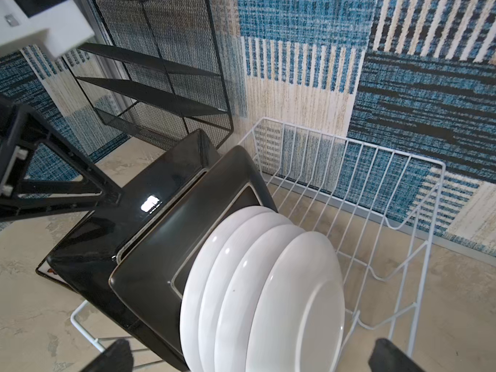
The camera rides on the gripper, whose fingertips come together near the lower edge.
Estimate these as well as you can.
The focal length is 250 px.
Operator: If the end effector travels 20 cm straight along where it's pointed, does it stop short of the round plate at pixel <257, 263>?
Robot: no
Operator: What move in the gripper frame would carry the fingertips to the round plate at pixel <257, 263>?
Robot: right 0.7 cm, down 4.9 cm and forward 12.0 cm
